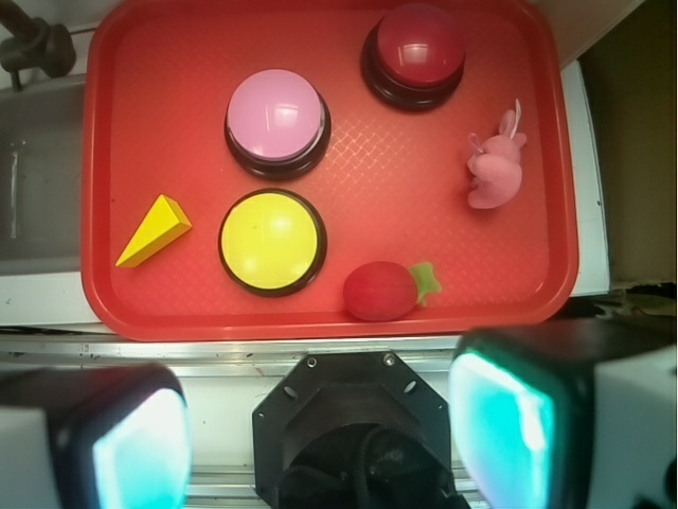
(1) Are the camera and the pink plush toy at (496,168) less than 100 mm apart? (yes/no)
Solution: no
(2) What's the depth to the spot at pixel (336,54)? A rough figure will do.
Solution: around 301 mm
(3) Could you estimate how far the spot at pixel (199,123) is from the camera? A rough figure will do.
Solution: around 299 mm
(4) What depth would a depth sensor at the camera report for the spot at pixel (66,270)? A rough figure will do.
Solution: around 299 mm
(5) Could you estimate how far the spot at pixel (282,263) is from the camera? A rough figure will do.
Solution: around 263 mm
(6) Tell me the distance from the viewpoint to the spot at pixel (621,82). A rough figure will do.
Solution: around 279 mm
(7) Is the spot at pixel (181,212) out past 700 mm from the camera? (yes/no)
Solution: no
